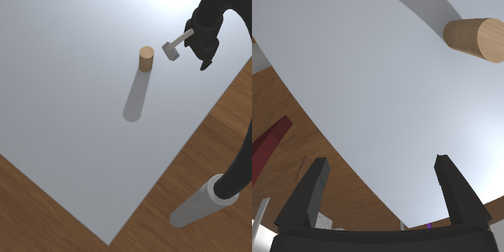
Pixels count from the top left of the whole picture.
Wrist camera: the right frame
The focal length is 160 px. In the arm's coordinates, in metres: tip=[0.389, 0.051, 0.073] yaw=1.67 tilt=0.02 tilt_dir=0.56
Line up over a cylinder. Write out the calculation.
Cylinder: at (480, 38)
Where the gripper would land: (379, 94)
Gap right in the picture ≈ 0.088 m
Gap up in the picture ≈ 0.092 m
Picture right, in the arm's axes = (cos(yaw), sin(yaw)) = (cos(1.67), sin(1.67)) = (-0.099, 0.995)
Picture up, in the arm's axes = (-sin(yaw), cos(yaw)) = (-0.995, -0.099)
Move = gap right × picture right + gap up × picture up = 0.088 × (-0.099, 0.995) + 0.092 × (-0.995, -0.099) = (-0.100, 0.078) m
Target = tip + move = (0.389, 0.051) + (-0.100, 0.078) = (0.289, 0.129) m
Length of the move = √((-0.100)² + 0.078²) = 0.127 m
Lined up to begin with (within 0.02 m)? 0.127 ≥ 0.02, so no
